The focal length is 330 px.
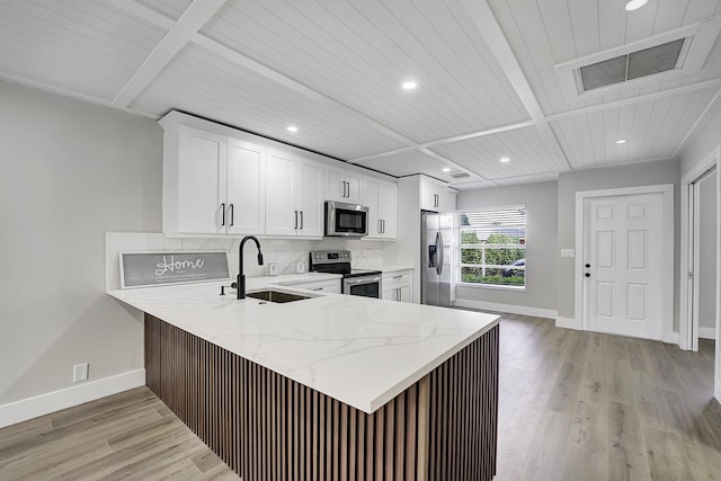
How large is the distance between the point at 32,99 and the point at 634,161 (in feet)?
20.7

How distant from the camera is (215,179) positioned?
2.95m

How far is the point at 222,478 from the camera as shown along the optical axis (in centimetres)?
177

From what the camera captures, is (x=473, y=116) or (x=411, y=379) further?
(x=473, y=116)

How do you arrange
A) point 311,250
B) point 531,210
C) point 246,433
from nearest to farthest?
point 246,433, point 311,250, point 531,210

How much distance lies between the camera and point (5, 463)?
1879 millimetres

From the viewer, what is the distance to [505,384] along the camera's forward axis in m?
2.98

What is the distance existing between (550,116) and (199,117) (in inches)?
118

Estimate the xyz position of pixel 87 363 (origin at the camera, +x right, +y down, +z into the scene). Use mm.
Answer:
(-2139, 961, 2580)

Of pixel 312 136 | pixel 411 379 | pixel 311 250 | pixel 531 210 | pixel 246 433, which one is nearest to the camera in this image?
pixel 411 379

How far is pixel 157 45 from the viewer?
71.7 inches

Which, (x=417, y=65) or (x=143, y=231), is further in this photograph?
(x=143, y=231)

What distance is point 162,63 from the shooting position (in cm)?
200

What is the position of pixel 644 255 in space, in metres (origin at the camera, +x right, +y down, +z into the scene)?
(3.85, 0.20, 4.46)

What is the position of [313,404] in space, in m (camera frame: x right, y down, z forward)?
(-0.17, 0.60, 1.21)

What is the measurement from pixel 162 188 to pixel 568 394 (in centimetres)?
392

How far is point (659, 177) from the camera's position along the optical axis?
431 cm

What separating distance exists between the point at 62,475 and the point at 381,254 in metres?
4.30

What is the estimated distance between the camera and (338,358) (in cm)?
104

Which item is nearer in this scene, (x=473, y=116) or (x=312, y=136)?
(x=473, y=116)

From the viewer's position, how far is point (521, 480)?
1.77 m

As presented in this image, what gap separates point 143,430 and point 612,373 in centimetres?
408

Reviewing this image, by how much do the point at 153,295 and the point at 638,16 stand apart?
3.21m
